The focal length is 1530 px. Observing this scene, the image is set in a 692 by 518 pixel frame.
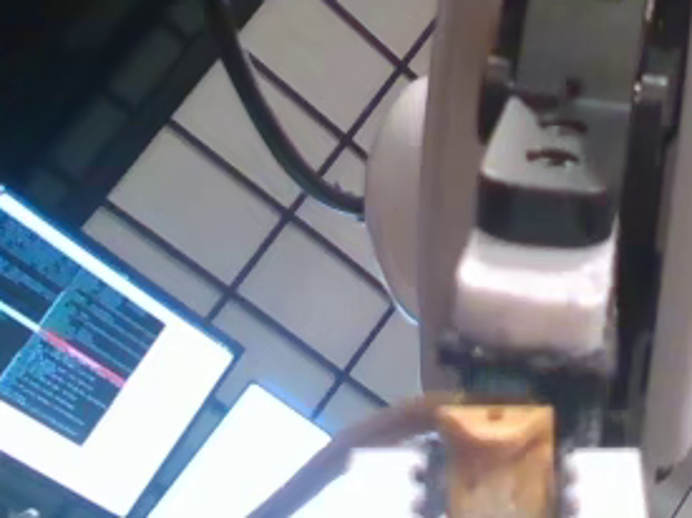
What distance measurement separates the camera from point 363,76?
2816mm

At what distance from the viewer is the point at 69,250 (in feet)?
6.617

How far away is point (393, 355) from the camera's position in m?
2.538

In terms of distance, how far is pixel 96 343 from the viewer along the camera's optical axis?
2049 millimetres

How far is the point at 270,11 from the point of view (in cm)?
273.1

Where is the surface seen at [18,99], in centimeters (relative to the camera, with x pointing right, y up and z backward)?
(-51.8, 25.8, -252.8)

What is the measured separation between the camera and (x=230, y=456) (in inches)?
87.30

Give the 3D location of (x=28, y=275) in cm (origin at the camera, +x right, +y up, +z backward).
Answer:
(-39.4, -1.8, -200.6)

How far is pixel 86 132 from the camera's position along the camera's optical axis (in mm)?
2558

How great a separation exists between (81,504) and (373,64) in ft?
3.523

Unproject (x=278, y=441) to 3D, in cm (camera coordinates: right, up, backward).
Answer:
(-9.4, -25.8, -224.9)

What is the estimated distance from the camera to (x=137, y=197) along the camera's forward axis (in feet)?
7.951

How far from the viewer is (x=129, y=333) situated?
6.766ft
